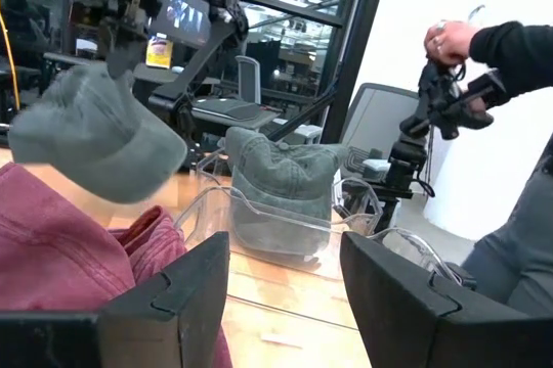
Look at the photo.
<question>From the tips of the fingers, how far forward along the approach axis is the hat at column 283, row 173? Tell me briefly.</question>
<answer>Something like 34 centimeters.</answer>
<question>Compute the lateral displacement of the cloth at column 24, row 256 from the center of the fingertips. Tell me briefly.</question>
<answer>Around 16 centimeters to the left.</answer>
<question>How much more must the gripper move forward for its fingers to be level with the cloth at column 24, row 256? Tell me briefly.</question>
<answer>8 centimeters.</answer>
